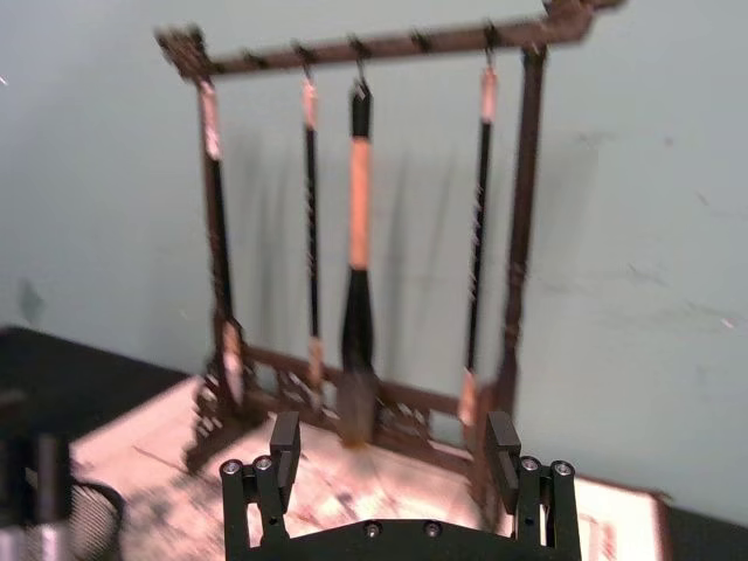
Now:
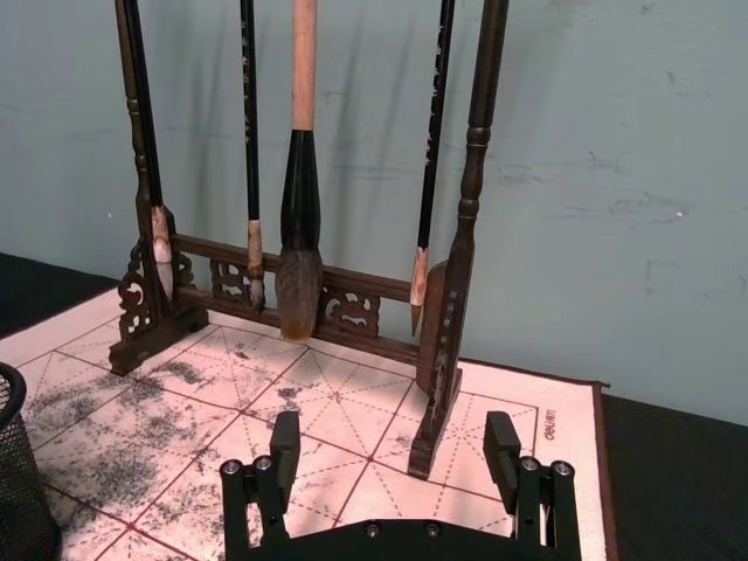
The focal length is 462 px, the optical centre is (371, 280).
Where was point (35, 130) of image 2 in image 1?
[126, 243]
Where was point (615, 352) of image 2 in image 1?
[674, 460]
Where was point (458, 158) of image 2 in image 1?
[501, 270]
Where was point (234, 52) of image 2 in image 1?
[297, 180]
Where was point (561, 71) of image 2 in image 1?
[594, 194]
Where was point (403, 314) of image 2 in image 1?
[454, 427]
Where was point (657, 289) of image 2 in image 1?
[712, 397]
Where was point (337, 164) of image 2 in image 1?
[388, 275]
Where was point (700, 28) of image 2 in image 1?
[723, 157]
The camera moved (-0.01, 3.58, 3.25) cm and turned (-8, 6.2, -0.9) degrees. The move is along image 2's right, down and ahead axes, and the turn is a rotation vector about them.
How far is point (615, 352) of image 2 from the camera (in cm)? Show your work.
In image 1: (674, 460)
Lens distortion: small
Corrected for the turn = (674, 460) rotated by (8, -6.2, 0.9) degrees = (594, 385)
Shift in y = 385 - 352 = 33 px
Pixels from centre = 385 - 280 = 105 px
Depth = (focal length * move down - pixels from centre * move ahead) / shift = (462 * 3.58 - 105 * 3.25) / 33 = (1653.96 - 341.25) / 33 = 1312.71 / 33 = 39.8 cm
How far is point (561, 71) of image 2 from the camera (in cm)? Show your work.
In image 1: (594, 194)
Lens distortion: small
Corrected for the turn = (594, 194) rotated by (8, -6.2, 0.9) degrees = (543, 134)
Shift in y = 134 - 71 = 63 px
Pixels from centre = 134 - 280 = -146 px
Depth = (focal length * move down - pixels from centre * move ahead) / shift = (462 * 3.58 - (-146) * 3.25) / 63 = (1653.96 - (-474.5)) / 63 = 2128.46 / 63 = 33.8 cm
